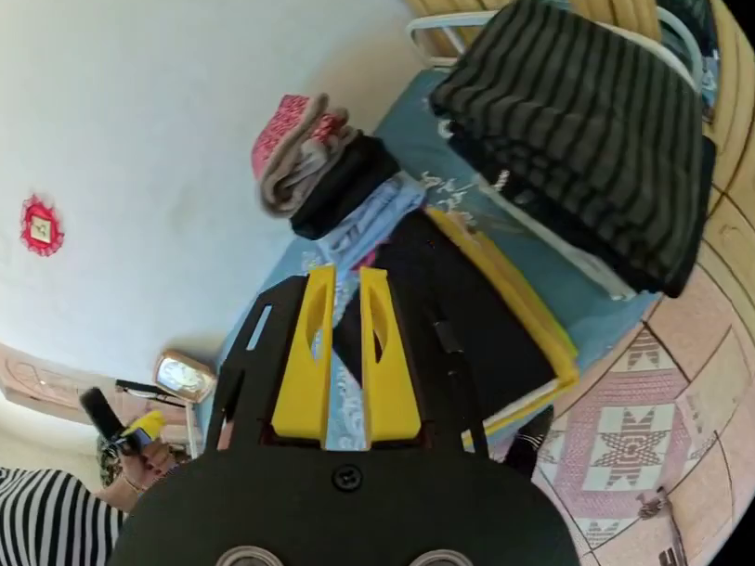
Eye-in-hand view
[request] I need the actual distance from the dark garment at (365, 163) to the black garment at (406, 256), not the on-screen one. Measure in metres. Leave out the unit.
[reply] 0.208
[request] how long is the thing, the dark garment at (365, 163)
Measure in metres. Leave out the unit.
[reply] 0.252
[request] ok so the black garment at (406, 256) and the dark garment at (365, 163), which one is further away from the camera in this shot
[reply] dark garment
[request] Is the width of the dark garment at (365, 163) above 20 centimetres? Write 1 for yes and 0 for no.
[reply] 0
